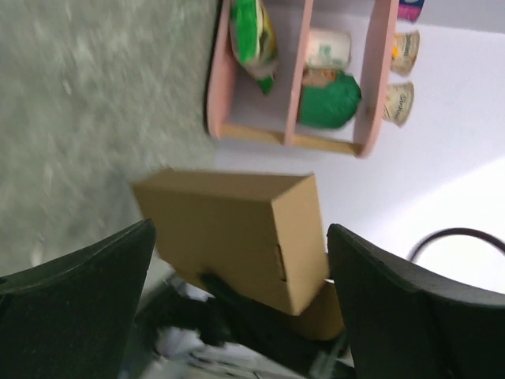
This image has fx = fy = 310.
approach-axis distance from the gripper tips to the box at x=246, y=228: 3.1 centimeters
